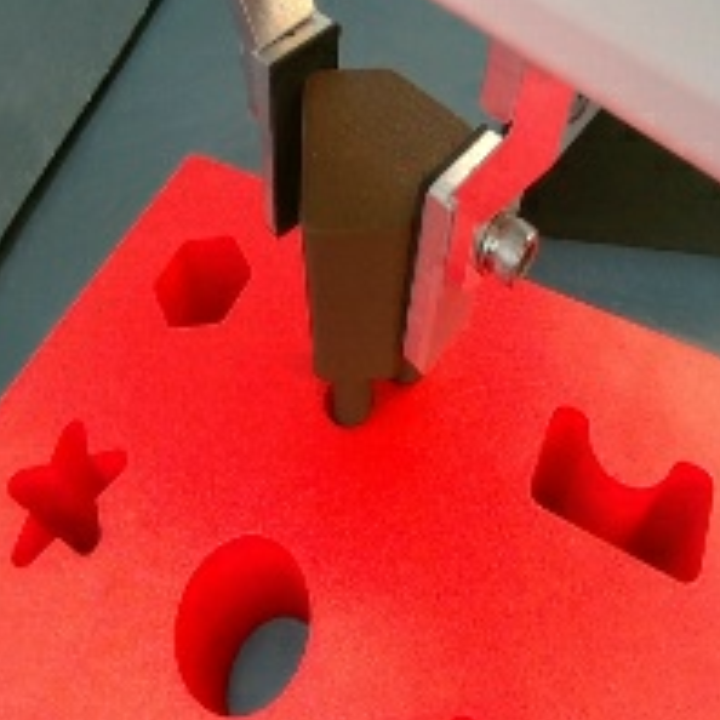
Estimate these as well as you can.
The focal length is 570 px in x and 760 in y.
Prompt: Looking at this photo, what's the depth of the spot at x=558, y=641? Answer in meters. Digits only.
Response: 0.136

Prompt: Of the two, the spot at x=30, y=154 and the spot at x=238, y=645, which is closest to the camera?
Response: spot at x=238, y=645

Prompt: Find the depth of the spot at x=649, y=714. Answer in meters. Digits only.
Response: 0.128

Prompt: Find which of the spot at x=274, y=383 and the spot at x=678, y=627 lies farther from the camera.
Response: spot at x=274, y=383

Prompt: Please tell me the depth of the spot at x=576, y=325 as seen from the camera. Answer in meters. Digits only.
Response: 0.179

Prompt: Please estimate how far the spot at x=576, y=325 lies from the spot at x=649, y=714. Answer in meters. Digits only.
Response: 0.084

